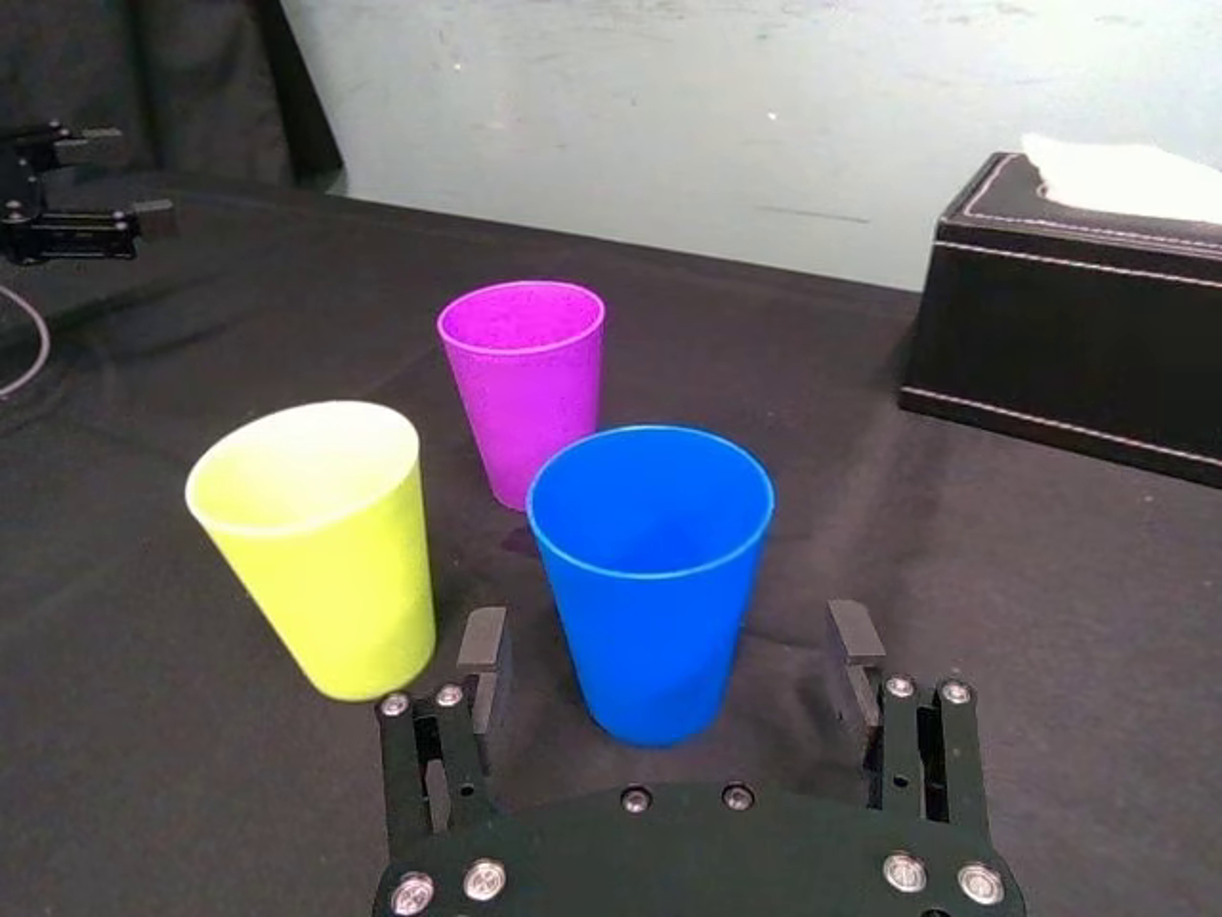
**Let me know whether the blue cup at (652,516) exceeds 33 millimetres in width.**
yes

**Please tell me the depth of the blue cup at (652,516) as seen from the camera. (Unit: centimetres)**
23.4 centimetres

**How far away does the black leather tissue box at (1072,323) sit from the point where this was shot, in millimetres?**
310 millimetres

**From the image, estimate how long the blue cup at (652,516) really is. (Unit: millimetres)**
89 millimetres

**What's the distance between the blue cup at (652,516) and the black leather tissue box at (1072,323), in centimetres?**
20.8 centimetres

